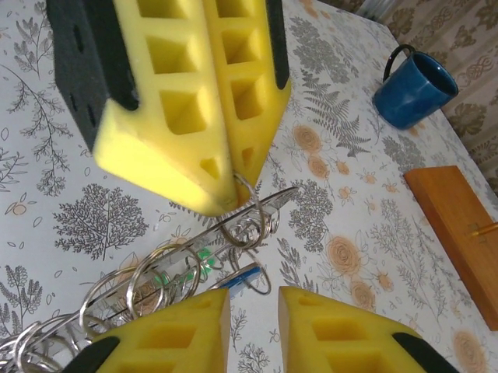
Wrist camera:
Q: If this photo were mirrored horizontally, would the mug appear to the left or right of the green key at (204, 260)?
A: left
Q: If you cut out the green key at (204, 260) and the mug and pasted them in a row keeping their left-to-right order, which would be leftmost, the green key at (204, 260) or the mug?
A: the green key
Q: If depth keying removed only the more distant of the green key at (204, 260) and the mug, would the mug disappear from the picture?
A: yes
